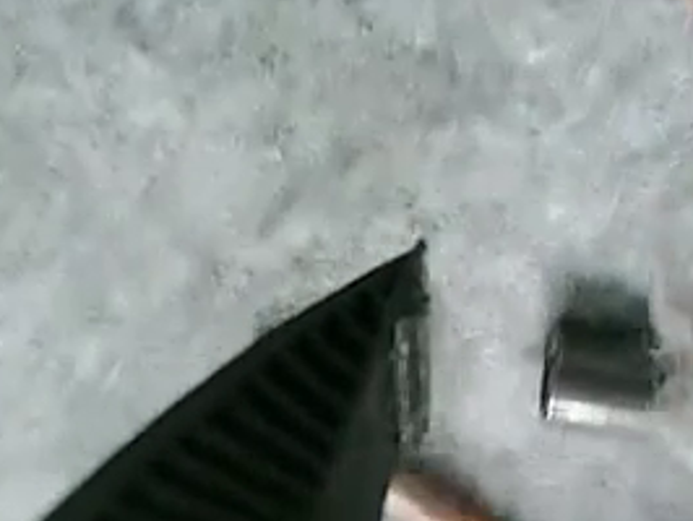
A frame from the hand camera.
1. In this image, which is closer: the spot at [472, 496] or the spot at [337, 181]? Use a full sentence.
Looking at the spot at [472, 496] and the spot at [337, 181], the camera sits closer to the spot at [337, 181].
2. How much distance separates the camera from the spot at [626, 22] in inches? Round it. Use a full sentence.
The photo places the spot at [626, 22] at a depth of 7 inches.
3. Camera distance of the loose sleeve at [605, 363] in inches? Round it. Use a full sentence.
From the look of it, the loose sleeve at [605, 363] is 8 inches from the camera.
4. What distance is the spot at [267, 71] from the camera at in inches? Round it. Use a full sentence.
The scene depth at the spot at [267, 71] is 8 inches.
